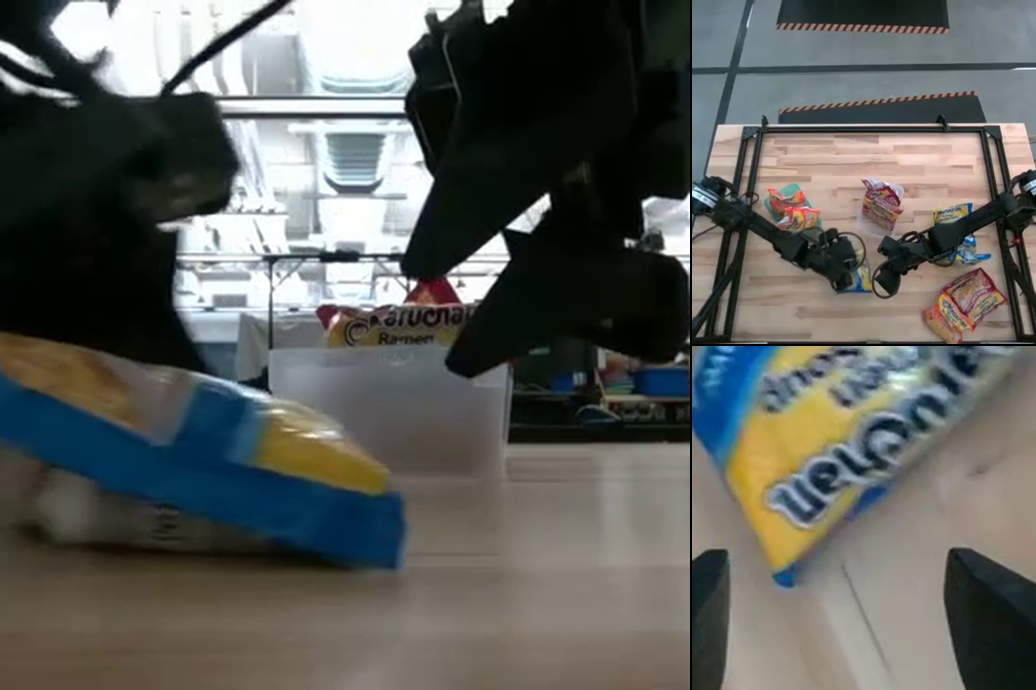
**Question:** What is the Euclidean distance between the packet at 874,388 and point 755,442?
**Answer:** about 3.5 centimetres

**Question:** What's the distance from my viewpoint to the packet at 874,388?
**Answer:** about 14.1 centimetres

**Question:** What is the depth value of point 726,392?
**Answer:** about 15.6 centimetres

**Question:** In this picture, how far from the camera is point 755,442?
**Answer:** about 15.4 centimetres

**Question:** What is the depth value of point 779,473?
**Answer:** about 15.3 centimetres

